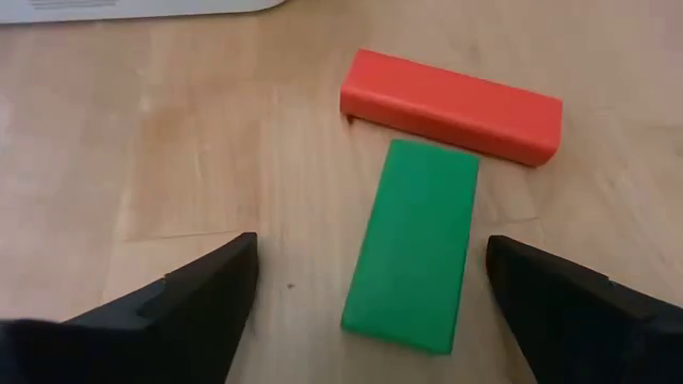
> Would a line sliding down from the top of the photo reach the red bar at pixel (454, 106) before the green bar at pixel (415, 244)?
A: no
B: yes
B
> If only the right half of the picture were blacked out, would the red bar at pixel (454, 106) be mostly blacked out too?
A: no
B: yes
B
